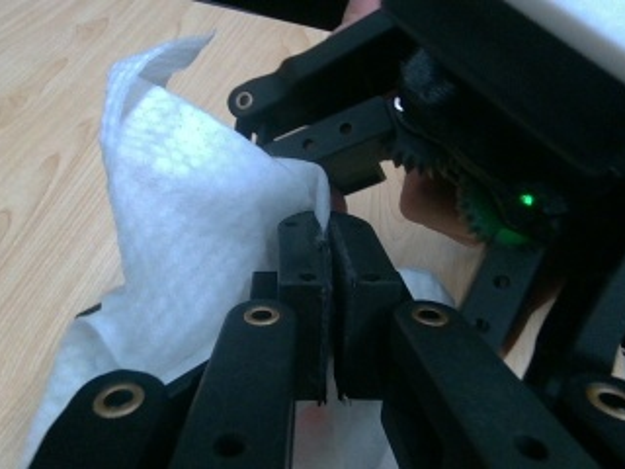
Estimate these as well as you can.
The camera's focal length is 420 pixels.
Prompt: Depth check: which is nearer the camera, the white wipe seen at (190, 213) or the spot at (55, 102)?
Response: The white wipe seen at (190, 213).

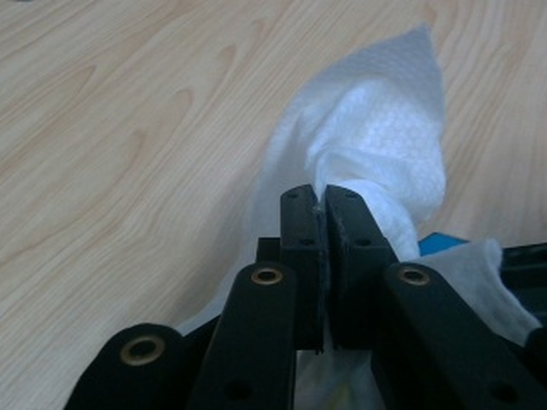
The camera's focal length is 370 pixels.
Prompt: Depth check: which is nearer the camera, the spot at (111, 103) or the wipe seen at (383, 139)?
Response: The wipe seen at (383, 139).

